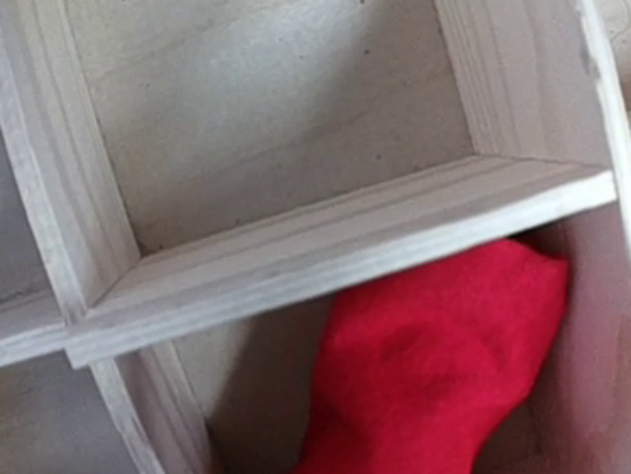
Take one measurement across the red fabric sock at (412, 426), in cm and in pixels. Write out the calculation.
Physical size ~ 3.1 cm
Edge pixels: (314, 384), (476, 453)
Size in pixels = sqrt((476 - 314)**2 + (453 - 384)**2) = 176 px
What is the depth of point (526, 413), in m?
0.12
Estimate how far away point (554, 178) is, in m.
0.07
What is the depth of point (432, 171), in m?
0.11
